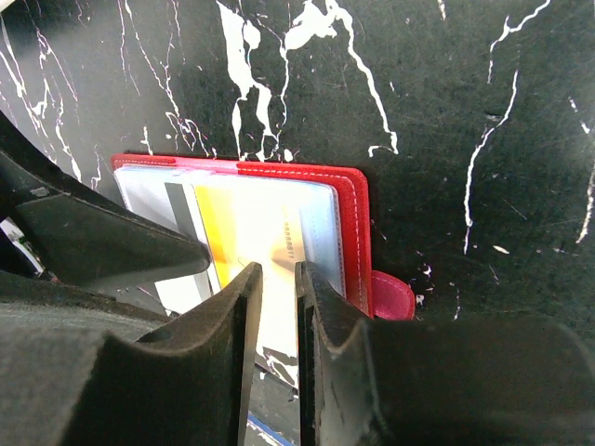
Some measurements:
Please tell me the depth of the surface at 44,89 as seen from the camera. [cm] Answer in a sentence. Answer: In this image, the depth of the surface at 44,89 is roughly 22.8 cm.
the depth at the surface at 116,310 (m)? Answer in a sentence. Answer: The surface at 116,310 lies at roughly 0.131 m from the camera.
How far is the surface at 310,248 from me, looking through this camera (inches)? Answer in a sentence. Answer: In camera coordinates, the surface at 310,248 has a depth of 5.6 in.
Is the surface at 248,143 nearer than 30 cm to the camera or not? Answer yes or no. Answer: Yes
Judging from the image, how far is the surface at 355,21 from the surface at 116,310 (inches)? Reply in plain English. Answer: Straight-line distance, the surface at 355,21 to the surface at 116,310: 4.9 in.
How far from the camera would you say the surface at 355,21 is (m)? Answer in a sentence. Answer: In this image, the depth of the surface at 355,21 is roughly 0.104 m.
